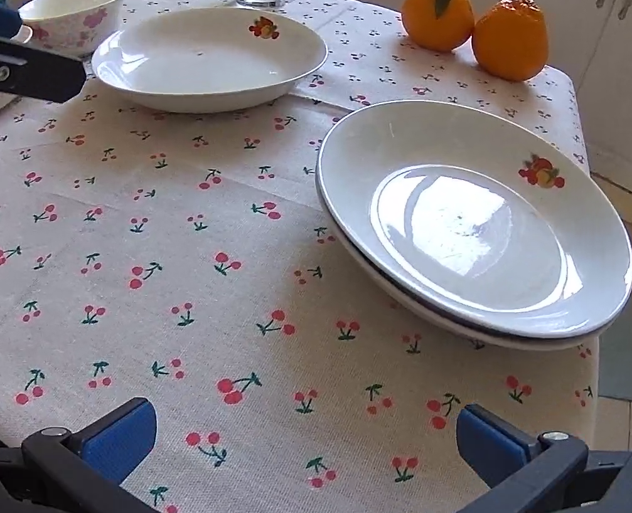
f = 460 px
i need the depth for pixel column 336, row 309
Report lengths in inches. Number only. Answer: 8.5
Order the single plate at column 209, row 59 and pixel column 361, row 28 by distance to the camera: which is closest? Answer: single plate at column 209, row 59
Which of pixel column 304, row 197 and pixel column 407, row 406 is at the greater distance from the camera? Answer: pixel column 304, row 197
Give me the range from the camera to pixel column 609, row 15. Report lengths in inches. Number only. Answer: 34.2
